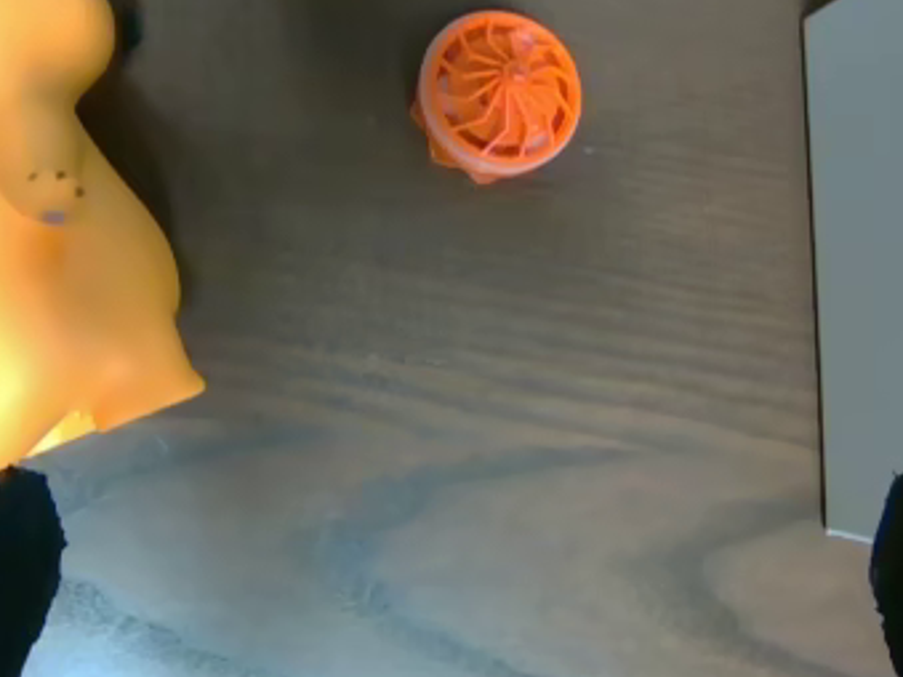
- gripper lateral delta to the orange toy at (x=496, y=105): right: 1.3 cm
